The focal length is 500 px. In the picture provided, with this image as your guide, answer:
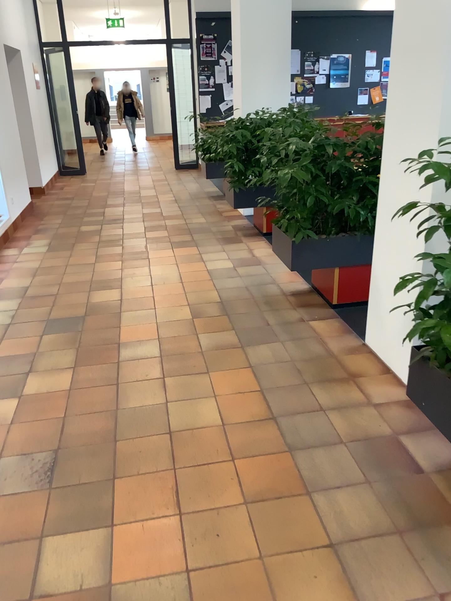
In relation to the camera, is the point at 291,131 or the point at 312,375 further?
the point at 291,131

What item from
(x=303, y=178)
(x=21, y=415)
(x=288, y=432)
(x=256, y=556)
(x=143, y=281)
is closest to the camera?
(x=256, y=556)

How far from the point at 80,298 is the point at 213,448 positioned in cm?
211

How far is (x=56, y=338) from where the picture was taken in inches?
130

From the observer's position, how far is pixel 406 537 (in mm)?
1747

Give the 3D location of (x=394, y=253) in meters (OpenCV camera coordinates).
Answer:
(0.85, -0.20, 2.50)

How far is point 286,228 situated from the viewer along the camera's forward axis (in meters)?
3.24

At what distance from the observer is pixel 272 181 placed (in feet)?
11.0

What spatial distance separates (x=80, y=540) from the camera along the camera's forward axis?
5.85ft

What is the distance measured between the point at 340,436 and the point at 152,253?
3040 mm

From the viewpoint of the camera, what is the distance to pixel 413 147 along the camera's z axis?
2.31m

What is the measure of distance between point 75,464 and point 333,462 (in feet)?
3.61

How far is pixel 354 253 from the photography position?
3.36 m

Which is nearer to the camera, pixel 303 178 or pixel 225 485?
pixel 225 485

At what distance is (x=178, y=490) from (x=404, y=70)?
210cm

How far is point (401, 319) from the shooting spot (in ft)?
8.53

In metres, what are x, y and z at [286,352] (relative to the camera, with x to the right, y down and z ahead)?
(0.37, 0.35, 3.01)

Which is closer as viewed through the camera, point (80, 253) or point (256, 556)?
point (256, 556)

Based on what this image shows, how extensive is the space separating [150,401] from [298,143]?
5.96 ft

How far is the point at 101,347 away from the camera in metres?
3.14

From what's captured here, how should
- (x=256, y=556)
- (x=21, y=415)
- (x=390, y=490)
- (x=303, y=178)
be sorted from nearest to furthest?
(x=256, y=556) < (x=390, y=490) < (x=21, y=415) < (x=303, y=178)

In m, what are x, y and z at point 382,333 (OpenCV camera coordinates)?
(0.89, 0.22, 2.81)

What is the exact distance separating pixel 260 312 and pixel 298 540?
1.95 metres
